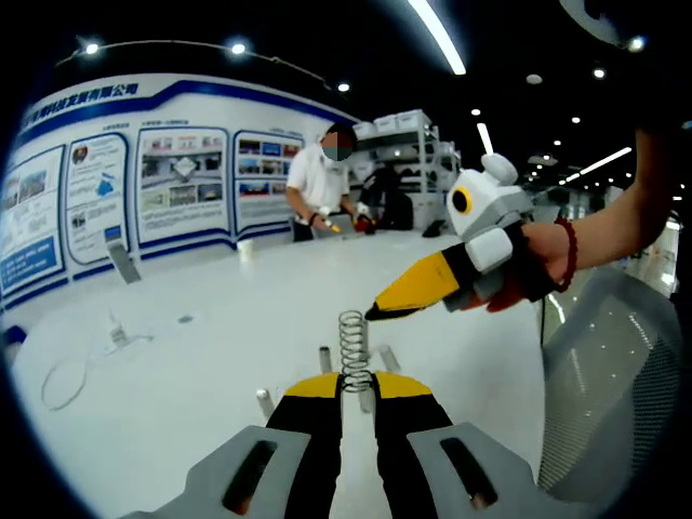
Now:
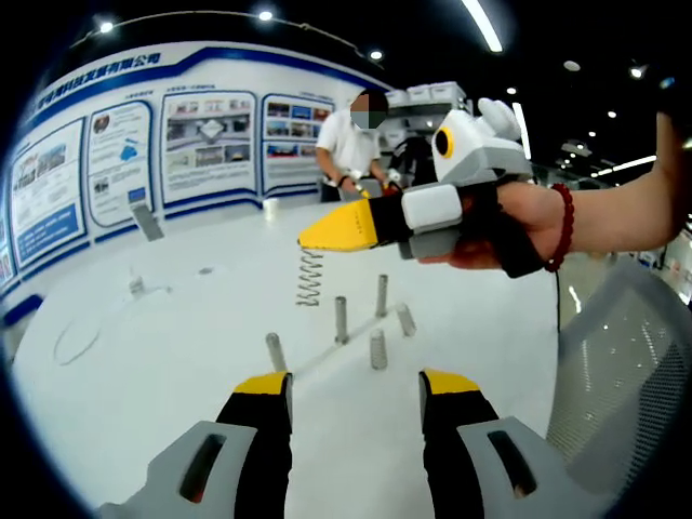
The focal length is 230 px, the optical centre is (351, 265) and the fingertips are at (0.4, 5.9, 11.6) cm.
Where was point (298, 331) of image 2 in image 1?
[286, 381]
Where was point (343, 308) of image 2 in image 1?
[327, 359]
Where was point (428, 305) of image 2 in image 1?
[411, 344]
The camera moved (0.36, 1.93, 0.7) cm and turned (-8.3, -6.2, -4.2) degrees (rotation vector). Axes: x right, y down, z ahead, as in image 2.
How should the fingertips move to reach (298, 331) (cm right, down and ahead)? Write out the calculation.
Same point in image 1: (286, 381)
Lens distortion: too large to triangulate
Depth by eye ~ 27.1 cm
Right of the camera ~ -6.5 cm
Down from the camera ~ 8.2 cm
From the fingertips = (right, down, depth) - fingertips = (-6.5, 8.2, 27.1) - (0.4, 5.9, 11.6) = (-6.9, 2.3, 15.5) cm
Between the fingers? no
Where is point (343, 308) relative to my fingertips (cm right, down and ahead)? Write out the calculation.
Same point in image 1: (327, 359)
Lens distortion: too large to triangulate
Depth by eye ~ 23.4 cm
Right of the camera ~ -0.9 cm
Down from the camera ~ 4.5 cm
From the fingertips = (right, down, depth) - fingertips = (-0.9, 4.5, 23.4) - (0.4, 5.9, 11.6) = (-1.3, -1.4, 11.8) cm
Between the fingers? no
